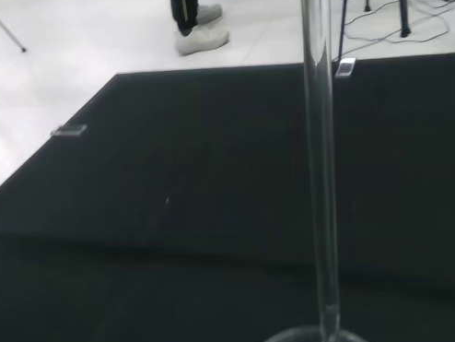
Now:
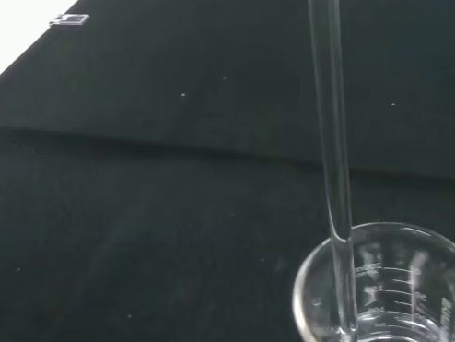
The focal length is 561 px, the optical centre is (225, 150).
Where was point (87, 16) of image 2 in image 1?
[85, 126]
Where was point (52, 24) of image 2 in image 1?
[52, 135]
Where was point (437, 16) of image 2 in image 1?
[394, 127]
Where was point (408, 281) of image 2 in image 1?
out of view
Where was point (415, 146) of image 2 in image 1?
[371, 250]
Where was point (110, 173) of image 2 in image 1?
[96, 279]
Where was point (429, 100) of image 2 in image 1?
[385, 206]
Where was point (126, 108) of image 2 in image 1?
[115, 215]
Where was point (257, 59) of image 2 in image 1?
[234, 167]
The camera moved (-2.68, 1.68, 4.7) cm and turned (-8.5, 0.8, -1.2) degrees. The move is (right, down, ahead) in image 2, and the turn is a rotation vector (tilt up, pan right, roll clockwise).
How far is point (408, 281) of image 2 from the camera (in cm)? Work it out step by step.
Match in image 1: out of view, so can't triangulate
Depth ≈ 24.0 cm
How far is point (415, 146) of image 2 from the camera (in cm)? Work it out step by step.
Match in image 1: (371, 250)
Lens distortion: small
Corrected for the turn = (371, 250) rotated by (8.5, -0.8, 1.2) degrees = (359, 168)
Shift in x = 359 - 415 = -56 px
Pixels from centre = 359 - 225 = 134 px
Depth = (focal length * move right - pixels from centre * move ahead) / shift = (561 * (-2.68) - 134 * 4.7) / (-56) = (-1503.48 - 629.8) / (-56) = -2133.28 / (-56) = 38.1 cm
